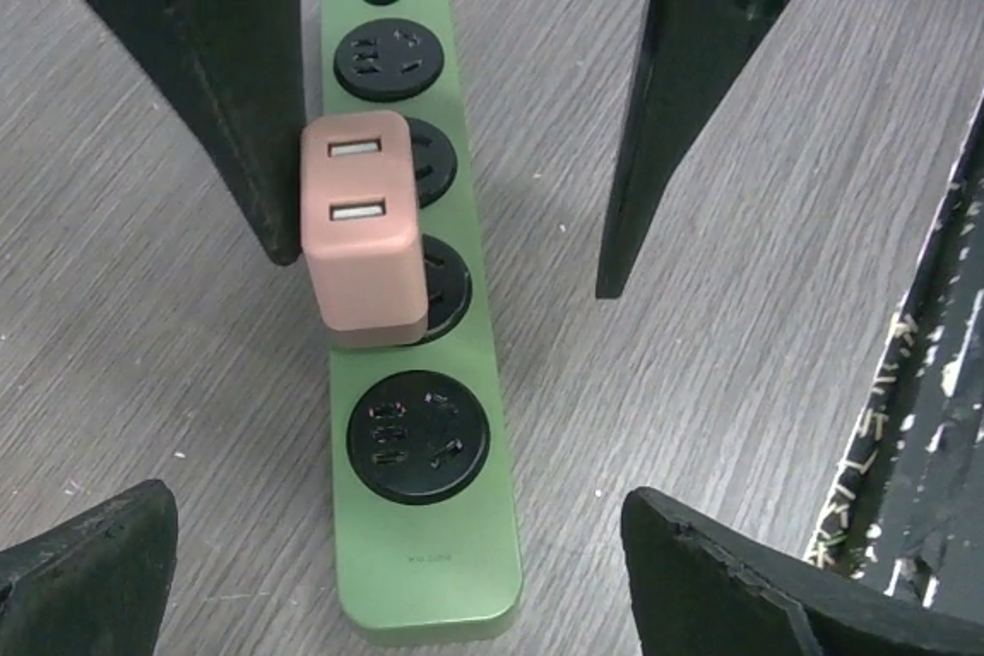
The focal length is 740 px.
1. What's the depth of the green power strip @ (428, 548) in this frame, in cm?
17.9 centimetres.
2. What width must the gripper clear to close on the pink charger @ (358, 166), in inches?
1.0 inches.
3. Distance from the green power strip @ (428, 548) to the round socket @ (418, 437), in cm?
2.8 centimetres.
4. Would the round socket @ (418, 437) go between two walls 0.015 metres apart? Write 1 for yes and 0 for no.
0
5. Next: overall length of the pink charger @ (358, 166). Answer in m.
0.055 metres.
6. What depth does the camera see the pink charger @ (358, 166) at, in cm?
16.5 centimetres.
